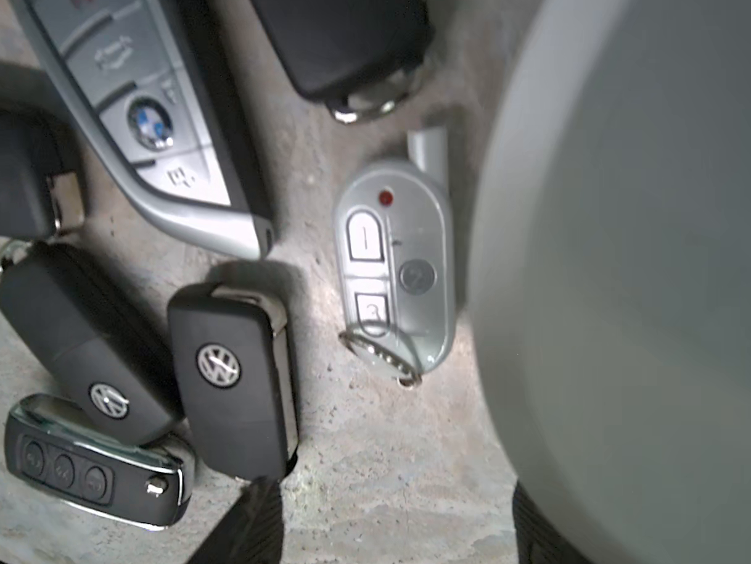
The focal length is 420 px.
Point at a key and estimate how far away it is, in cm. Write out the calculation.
Pixel: (235, 368)
Edges: (224, 286), (242, 477)
Size in the image = √((242 - 224)² + (477 - 286)²) = 192 px
Actual size ≈ 6.0 cm
Distance = focal length · actual size / size in the image = 420 · 6.0 / 192 = 13.1 cm
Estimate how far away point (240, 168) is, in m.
0.103
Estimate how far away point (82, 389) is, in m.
0.131
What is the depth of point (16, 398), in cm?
15.8
